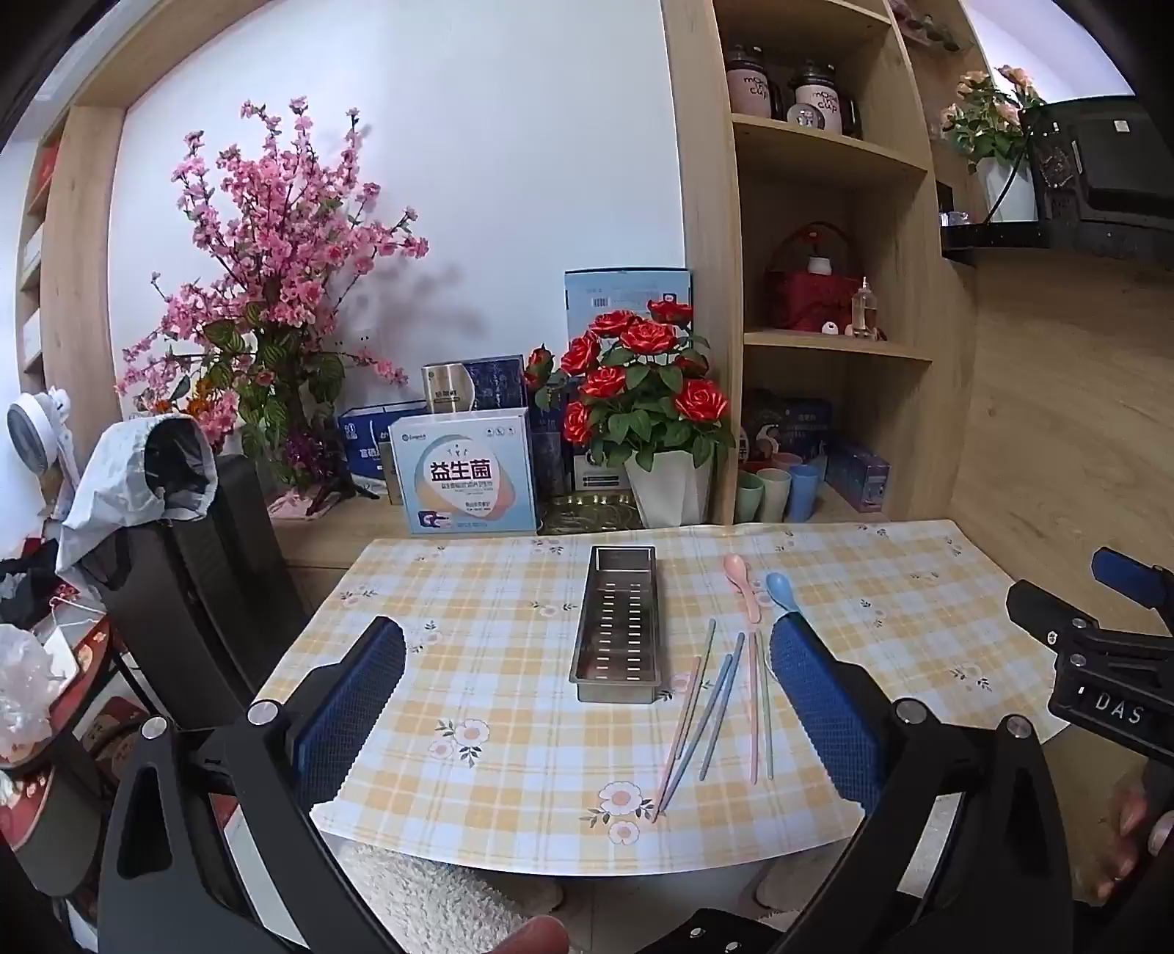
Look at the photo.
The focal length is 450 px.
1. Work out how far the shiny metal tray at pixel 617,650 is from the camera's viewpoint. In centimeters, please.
50.5 centimeters, roughly.
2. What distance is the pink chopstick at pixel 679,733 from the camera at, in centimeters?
Around 40.6 centimeters.
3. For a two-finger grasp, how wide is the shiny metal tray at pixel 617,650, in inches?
Maybe 3.8 inches.
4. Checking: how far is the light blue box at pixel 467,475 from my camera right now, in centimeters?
84.9 centimeters, roughly.
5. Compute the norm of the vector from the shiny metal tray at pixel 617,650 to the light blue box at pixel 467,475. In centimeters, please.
They're about 48.4 centimeters apart.
